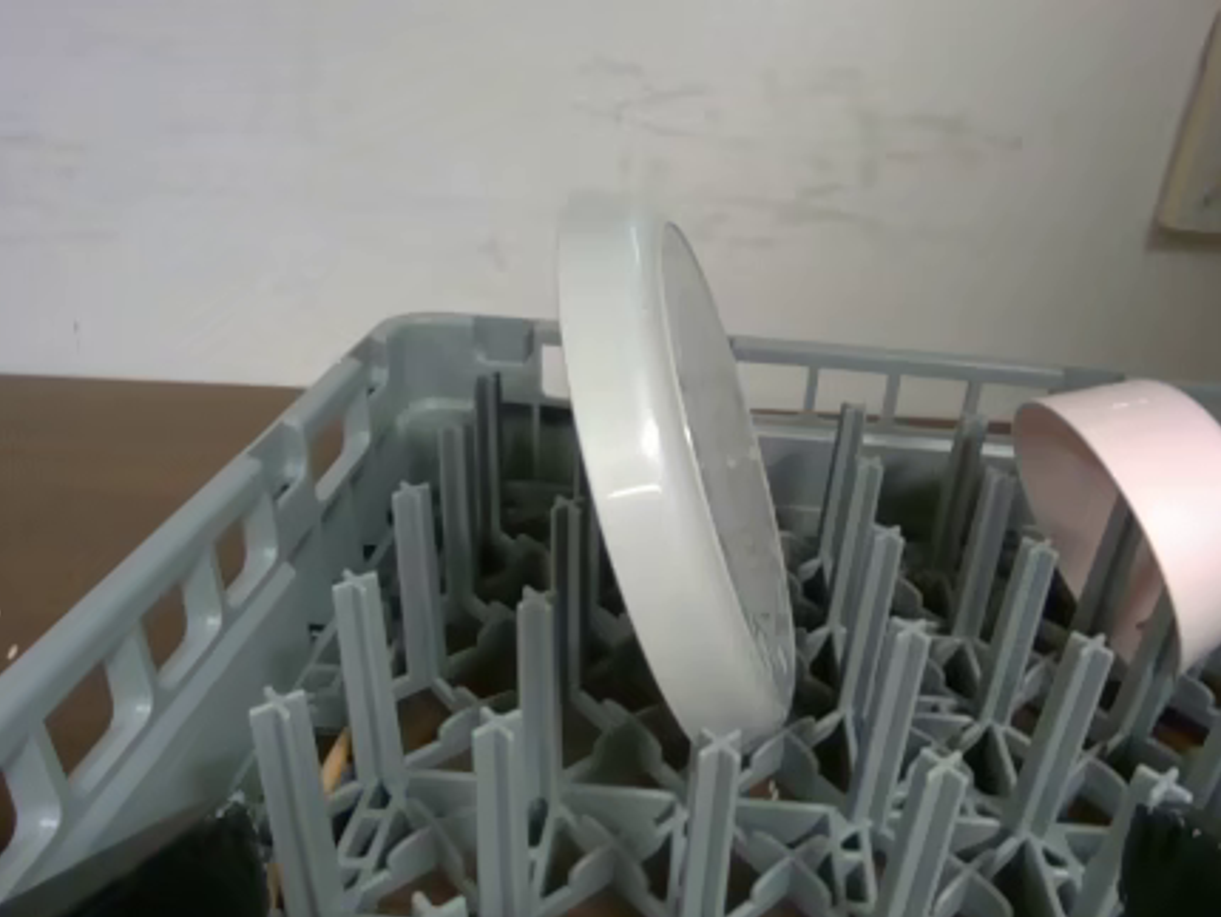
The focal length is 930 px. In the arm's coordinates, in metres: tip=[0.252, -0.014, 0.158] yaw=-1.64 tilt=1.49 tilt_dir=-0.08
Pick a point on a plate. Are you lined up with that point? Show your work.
Plate: at (680, 486)
Spot straight below the gripper: below the image
Gap right in the image ≈ -0.003 m
Gap up in the image ≈ 0.131 m
Image right, in the arm's axes = (cos(yaw), sin(yaw)) = (cos(-1.64), sin(-1.64)) = (-0.069, -0.998)
Image up, in the arm's axes = (-sin(yaw), cos(yaw)) = (0.998, -0.069)
Move = gap right · image right + gap up · image up = -0.003 · (-0.069, -0.998) + 0.131 · (0.998, -0.069) = (0.131, -0.006) m
New position = tip + move = (0.252, -0.014) + (0.131, -0.006) = (0.383, -0.020) m
Distance to move = √(0.131² + (-0.006)²) = 0.131 m
Lined up (within 0.02 m)? 0.131 ≥ 0.02, so no
